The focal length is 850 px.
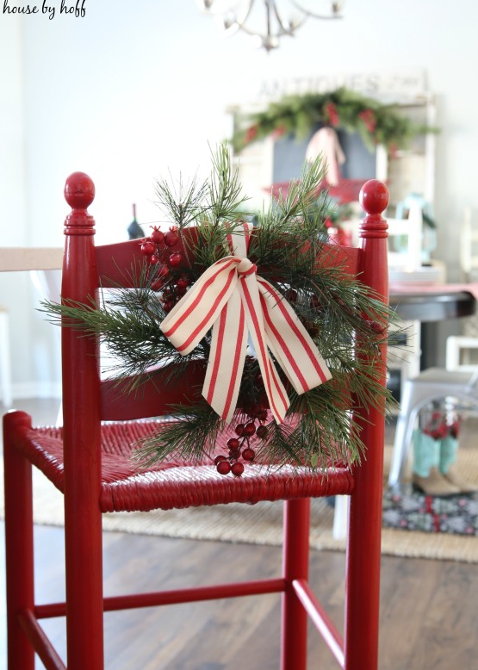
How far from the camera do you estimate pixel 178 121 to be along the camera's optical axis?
4.53m

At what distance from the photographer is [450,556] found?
2.19m

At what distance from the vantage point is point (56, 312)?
0.84 metres

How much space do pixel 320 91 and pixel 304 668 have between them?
135 inches

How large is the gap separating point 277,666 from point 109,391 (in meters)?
0.97

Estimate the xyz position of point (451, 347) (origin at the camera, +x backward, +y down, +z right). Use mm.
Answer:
(-3989, 59, 1002)

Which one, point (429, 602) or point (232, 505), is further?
point (232, 505)

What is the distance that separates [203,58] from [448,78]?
4.19 ft

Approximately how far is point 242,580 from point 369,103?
2.80m

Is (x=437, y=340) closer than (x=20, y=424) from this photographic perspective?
No

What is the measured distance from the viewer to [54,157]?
461 cm

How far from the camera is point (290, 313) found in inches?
33.1

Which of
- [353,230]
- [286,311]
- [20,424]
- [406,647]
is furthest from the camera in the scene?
[353,230]

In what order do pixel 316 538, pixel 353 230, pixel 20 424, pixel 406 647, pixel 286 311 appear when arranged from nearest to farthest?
pixel 286 311 → pixel 20 424 → pixel 406 647 → pixel 316 538 → pixel 353 230

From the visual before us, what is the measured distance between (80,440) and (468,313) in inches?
70.0

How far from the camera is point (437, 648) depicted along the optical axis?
1698mm

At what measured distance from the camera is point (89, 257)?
0.84m

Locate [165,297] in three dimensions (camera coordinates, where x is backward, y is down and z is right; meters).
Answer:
(-0.83, -0.04, -0.07)

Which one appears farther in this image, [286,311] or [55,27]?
[55,27]

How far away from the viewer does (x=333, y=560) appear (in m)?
2.17

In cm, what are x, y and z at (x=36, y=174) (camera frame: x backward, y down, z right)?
(-463, -88, -111)

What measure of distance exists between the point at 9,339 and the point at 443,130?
2531mm

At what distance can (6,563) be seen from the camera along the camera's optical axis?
1234 mm
